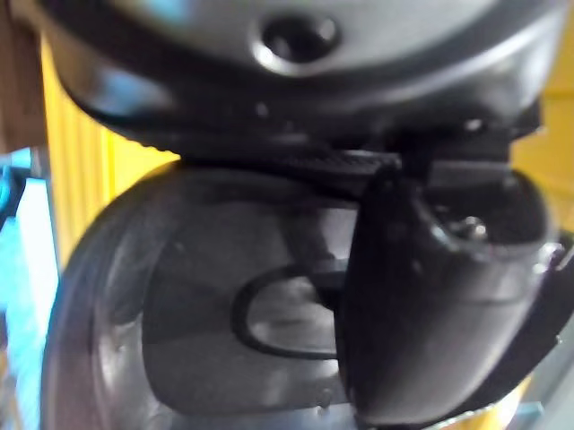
The distance from the camera to the spot at pixel (x=135, y=232) is 77 mm.
The distance from the camera to the spot at pixel (x=284, y=393) is 120 mm.
The distance from the camera to the spot at pixel (x=543, y=243) is 37 mm.
